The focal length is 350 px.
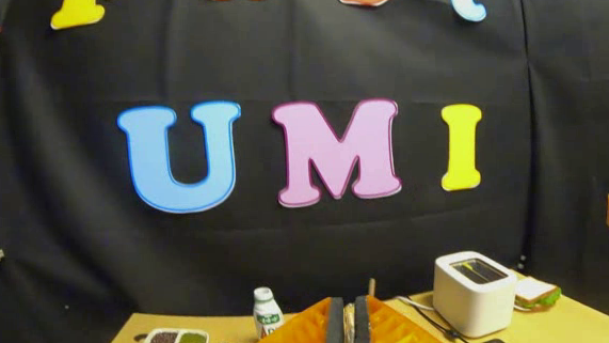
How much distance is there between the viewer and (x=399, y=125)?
980mm

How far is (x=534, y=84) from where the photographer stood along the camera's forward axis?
3.652ft

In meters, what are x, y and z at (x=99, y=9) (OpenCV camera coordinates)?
(-0.654, -0.537, 0.806)

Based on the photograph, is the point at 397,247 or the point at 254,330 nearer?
the point at 254,330

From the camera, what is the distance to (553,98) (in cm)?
103.8

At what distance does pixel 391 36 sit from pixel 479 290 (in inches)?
32.90

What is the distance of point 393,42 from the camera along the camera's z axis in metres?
0.951

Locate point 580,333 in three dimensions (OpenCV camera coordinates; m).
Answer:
(0.571, 0.426, 0.476)

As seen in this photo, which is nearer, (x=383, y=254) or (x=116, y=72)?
(x=116, y=72)

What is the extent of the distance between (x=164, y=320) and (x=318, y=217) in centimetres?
57.5

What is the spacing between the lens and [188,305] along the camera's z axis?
91.7 centimetres

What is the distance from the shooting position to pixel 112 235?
0.860 metres

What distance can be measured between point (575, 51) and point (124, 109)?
156.4 centimetres

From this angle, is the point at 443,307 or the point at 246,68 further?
the point at 246,68

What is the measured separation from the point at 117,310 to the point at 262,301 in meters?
0.569

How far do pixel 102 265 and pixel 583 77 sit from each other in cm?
176.9

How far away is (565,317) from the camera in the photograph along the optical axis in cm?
55.7

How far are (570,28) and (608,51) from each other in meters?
0.198

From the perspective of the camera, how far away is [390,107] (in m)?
0.963

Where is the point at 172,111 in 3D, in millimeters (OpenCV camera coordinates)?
(-367, -177, 879)

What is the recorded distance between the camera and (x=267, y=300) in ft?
2.173
